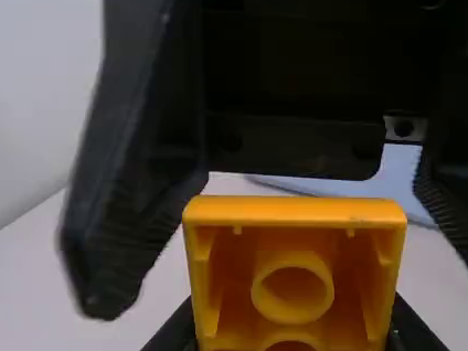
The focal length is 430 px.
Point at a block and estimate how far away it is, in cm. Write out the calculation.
Pixel: (296, 212)
Endpoints: (192, 302), (393, 302)
Apparent size = 393 - 192 = 201 px
Physical size ≈ 3.3 cm
Depth = focal length × physical size / apparent size = 430 × 3.3 / 201 = 7.1 cm
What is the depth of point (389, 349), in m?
0.072
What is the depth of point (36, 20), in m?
0.477
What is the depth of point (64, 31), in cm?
51.7
